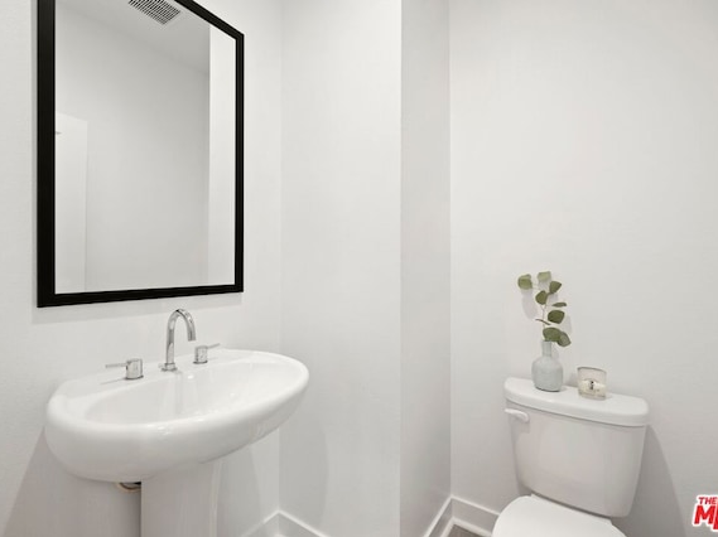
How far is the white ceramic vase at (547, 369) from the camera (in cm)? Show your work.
Opposite edges: (545, 340), (549, 392)
Physical span ≈ 18.3 cm
Span in pixels = √((549 − 545)² + (392 − 340)²) = 52 px
Focal length ≈ 350 px
Distance from the camera = focal length × physical span ÷ span in pixels = 350 × 18.3 ÷ 52 = 123.2 cm
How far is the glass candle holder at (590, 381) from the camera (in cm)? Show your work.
Opposite edges: (591, 366), (591, 398)
Physical span ≈ 10.9 cm
Span in pixels = 398 − 366 = 32 px
Distance from the camera = focal length × physical span ÷ span in pixels = 350 × 10.9 ÷ 32 = 119.2 cm
